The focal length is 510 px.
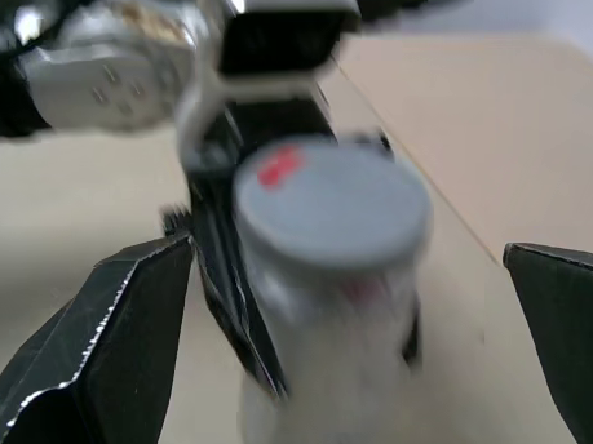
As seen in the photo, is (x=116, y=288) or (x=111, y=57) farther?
(x=111, y=57)

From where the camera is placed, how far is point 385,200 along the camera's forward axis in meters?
0.122

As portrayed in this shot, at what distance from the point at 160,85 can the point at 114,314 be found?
182mm

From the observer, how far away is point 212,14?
0.149m

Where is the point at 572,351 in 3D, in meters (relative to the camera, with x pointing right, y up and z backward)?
(0.043, -0.020, -0.079)

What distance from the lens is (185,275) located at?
97mm

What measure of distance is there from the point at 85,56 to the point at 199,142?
72mm

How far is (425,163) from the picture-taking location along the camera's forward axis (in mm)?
464

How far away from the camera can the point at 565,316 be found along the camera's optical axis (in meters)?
0.082

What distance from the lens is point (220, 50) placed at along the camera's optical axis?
0.502ft

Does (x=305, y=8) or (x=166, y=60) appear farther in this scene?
(x=166, y=60)

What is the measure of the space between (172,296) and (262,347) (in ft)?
0.164

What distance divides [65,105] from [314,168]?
0.509 feet

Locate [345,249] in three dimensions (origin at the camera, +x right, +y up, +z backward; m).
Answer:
(0.011, -0.006, -0.110)

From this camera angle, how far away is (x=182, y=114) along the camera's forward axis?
19.9cm

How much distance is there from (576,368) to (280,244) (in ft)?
0.199

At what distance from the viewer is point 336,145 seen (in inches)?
5.45

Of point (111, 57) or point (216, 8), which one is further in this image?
point (111, 57)

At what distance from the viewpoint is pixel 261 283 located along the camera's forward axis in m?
0.123

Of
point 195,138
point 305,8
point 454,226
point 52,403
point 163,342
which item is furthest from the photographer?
point 454,226

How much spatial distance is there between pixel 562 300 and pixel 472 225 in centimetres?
33.2

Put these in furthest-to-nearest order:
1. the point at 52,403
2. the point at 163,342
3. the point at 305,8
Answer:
the point at 305,8 > the point at 163,342 > the point at 52,403

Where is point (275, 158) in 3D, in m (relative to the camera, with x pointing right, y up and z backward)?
(-0.005, 0.017, -0.133)
